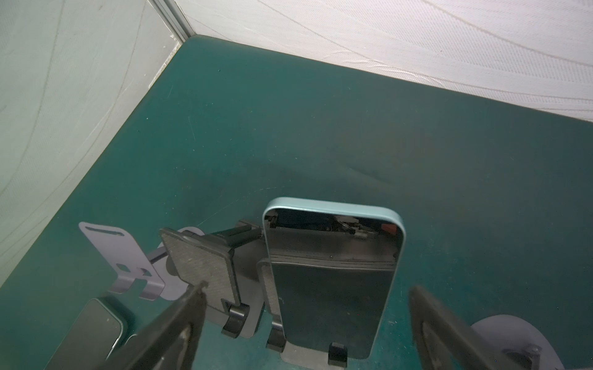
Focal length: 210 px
Tell me the sideways offset of the phone at (334, 288) relative to the end effector. (in centimeters) Return JSON. Count right as positive.
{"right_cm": 1.8}
How far forward along the tool axis does the phone at (334, 288) sit relative to the gripper's fingertips, in centimeters? Return JSON.
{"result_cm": 2.2}
